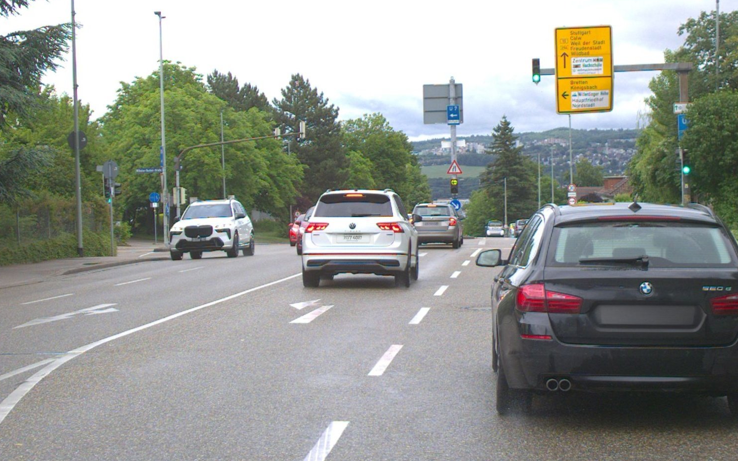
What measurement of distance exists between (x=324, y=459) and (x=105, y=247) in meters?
42.1

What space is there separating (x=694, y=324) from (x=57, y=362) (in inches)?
298

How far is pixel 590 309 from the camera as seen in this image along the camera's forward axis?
406 inches

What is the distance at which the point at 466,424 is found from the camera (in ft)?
37.4

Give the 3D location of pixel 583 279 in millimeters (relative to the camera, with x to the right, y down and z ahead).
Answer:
(1304, 298, 10359)

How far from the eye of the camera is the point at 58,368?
15423 millimetres

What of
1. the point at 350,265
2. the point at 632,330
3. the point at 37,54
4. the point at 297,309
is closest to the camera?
the point at 632,330

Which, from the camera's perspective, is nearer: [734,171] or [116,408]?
[116,408]

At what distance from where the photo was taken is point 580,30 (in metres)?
58.8

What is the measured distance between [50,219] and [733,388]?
40603 mm

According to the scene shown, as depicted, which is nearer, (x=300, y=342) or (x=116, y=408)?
(x=116, y=408)

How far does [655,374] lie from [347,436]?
2.00 meters

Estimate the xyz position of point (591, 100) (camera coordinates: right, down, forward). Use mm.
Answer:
(7701, -4476, 58863)

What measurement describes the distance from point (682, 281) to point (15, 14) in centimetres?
3537

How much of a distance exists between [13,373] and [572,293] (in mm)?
6349

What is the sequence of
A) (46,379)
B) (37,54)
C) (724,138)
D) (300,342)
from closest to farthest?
1. (46,379)
2. (300,342)
3. (37,54)
4. (724,138)

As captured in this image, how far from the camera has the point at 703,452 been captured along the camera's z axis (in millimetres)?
10269

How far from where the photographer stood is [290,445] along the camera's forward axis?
10472 millimetres

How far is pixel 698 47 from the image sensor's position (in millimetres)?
72699

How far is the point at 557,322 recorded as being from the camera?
10439 millimetres

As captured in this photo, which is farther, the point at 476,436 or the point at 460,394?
the point at 460,394

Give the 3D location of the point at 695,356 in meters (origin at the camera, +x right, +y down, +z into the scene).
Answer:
(1.97, 0.76, 10.32)

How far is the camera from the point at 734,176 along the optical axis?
5799 cm
